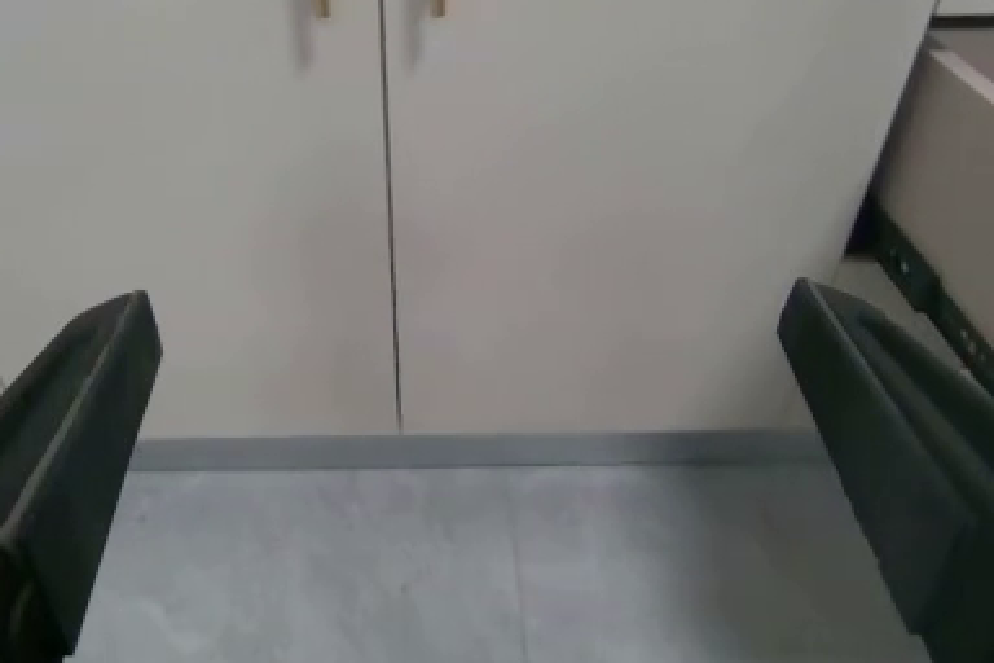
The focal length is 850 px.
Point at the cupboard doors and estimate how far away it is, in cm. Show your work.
Location: (622, 135)
Edges: (389, 152), (878, 152)
Apparent size = 878 − 389 = 489 px
Actual size ≈ 40.2 cm
Distance = focal length × actual size / apparent size = 850 × 40.2 / 489 = 69.9 cm
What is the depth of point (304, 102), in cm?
66.2
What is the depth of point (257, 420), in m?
0.904
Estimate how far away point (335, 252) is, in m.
0.758
